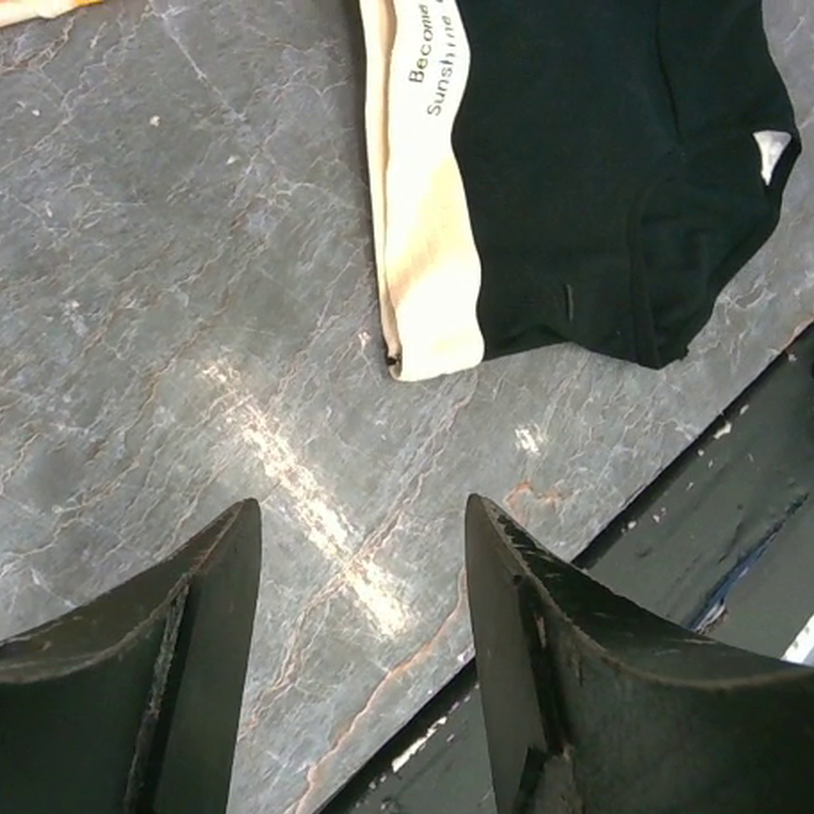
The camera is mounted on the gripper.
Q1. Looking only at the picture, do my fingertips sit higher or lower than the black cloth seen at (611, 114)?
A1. lower

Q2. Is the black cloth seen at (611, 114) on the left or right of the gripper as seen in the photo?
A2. right

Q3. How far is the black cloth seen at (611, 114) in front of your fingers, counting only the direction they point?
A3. 21 centimeters

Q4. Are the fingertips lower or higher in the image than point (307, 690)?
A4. higher

